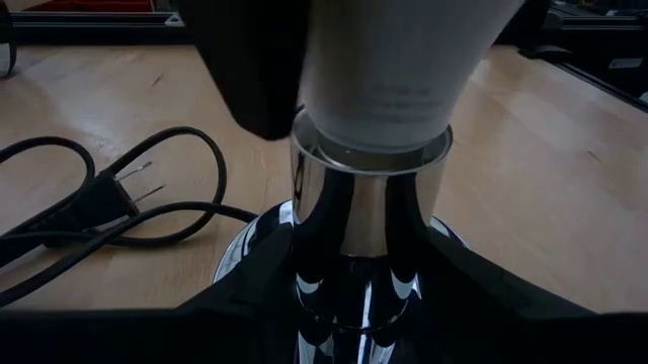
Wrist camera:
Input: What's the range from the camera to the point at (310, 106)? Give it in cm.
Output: About 7.0 centimeters from the camera.
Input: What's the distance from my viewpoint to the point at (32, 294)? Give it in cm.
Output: That's 12.0 centimeters.
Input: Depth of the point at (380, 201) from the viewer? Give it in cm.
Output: I'd estimate 7.5 centimeters.
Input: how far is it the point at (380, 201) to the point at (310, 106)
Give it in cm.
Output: They're about 2.6 centimeters apart.
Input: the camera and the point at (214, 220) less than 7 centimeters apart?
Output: No.
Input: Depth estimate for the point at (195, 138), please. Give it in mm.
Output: 206 millimeters, roughly.
